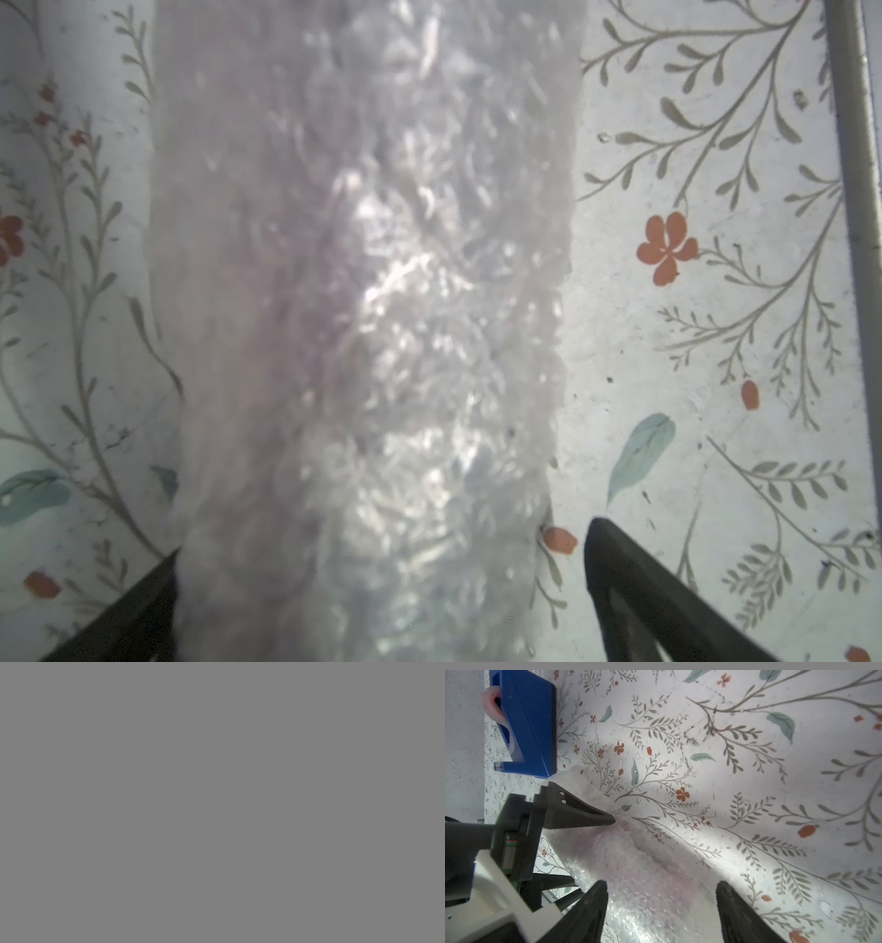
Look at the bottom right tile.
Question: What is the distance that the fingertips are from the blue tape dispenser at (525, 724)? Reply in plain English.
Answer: About 300mm.

